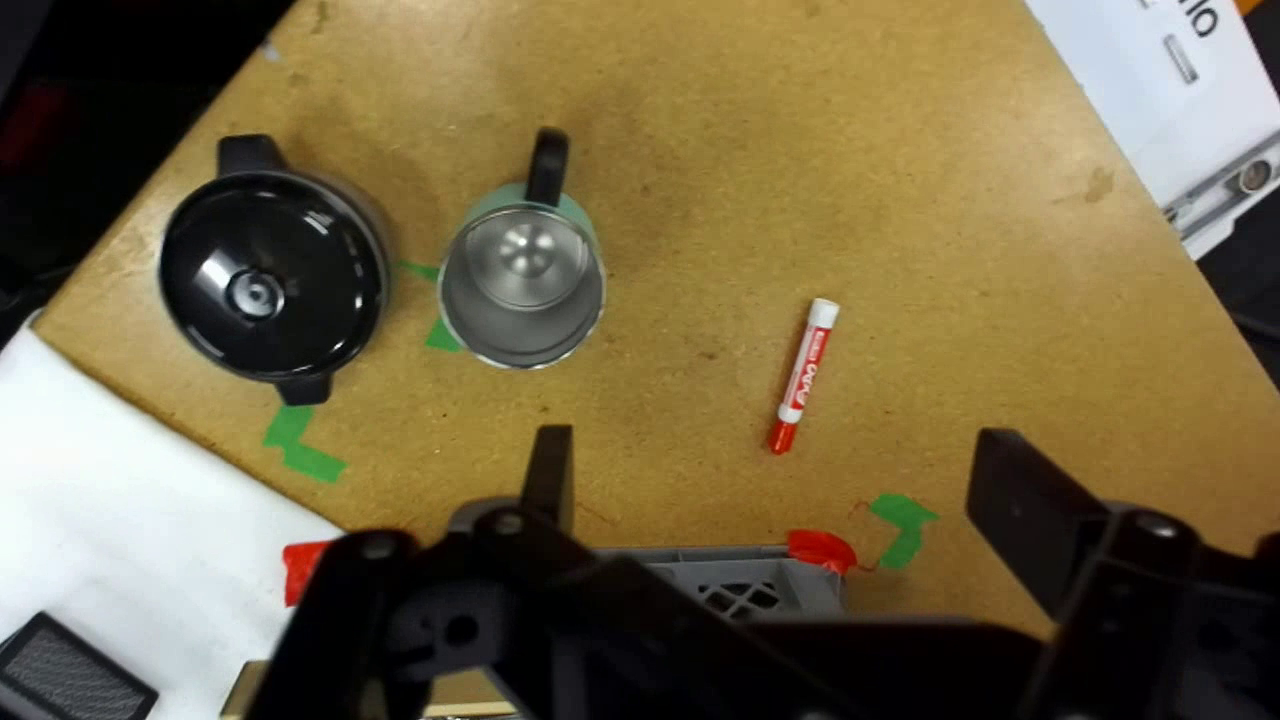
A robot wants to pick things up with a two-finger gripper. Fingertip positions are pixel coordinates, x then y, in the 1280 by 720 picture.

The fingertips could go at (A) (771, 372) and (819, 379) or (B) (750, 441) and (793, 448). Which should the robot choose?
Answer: A

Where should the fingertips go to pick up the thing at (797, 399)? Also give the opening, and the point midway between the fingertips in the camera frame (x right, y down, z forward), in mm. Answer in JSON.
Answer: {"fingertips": [[772, 371], [817, 379]], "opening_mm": 35, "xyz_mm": [113, 8, 538]}

